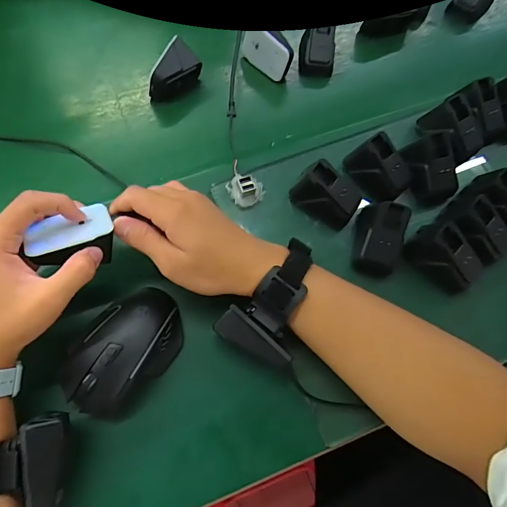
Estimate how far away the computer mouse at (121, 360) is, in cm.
34.2
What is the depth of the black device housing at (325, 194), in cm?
39.4
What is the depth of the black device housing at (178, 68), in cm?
46.1
